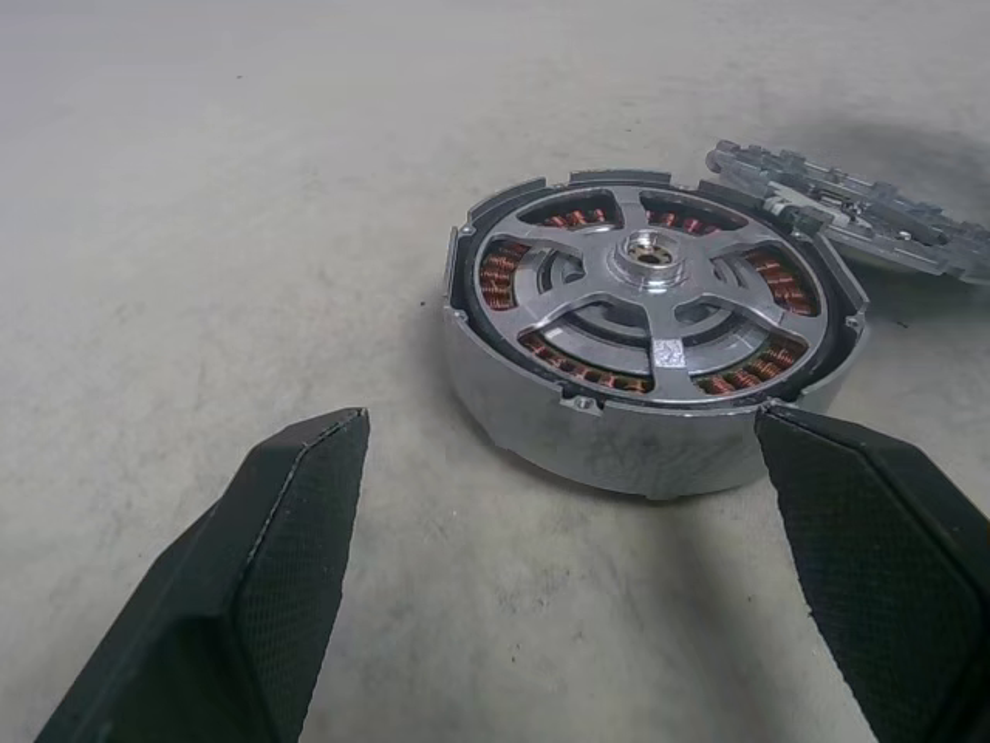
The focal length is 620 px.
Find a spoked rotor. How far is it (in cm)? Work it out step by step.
Position in the image: (650, 294)
Endpoints: (446, 288), (836, 377)
Size in the image = √((836 - 446)² + (377 - 288)²) = 400 px
Physical size ≈ 7.8 cm
Depth = focal length · physical size / size in the image = 620 · 7.8 / 400 = 12.1 cm
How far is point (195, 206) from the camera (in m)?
0.204
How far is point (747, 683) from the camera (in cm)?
9.4
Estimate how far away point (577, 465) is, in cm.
11.5
